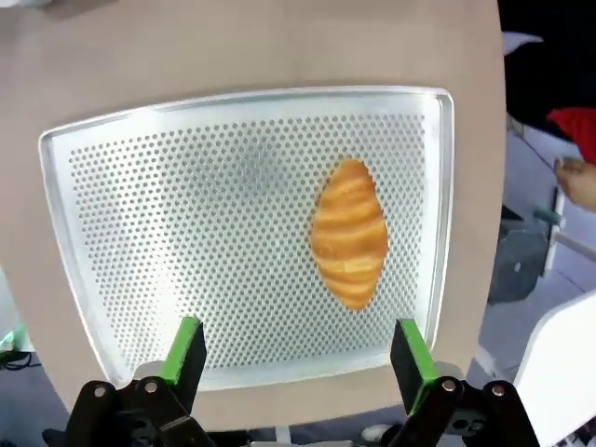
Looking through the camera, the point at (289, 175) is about 30.7 cm away.
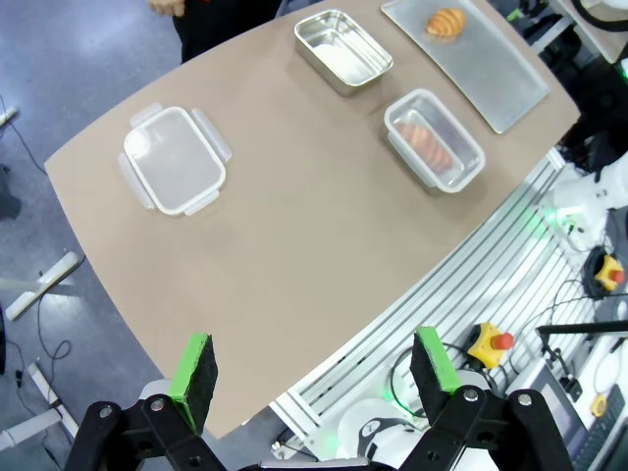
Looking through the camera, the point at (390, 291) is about 58.9 cm away.
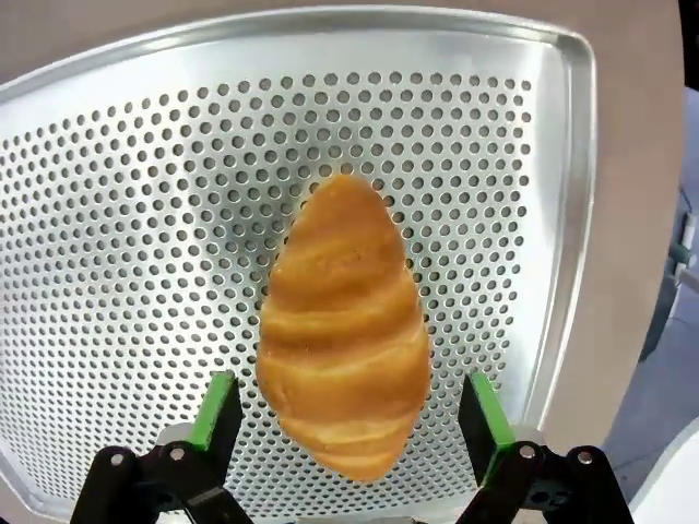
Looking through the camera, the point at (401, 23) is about 12.8 cm away.
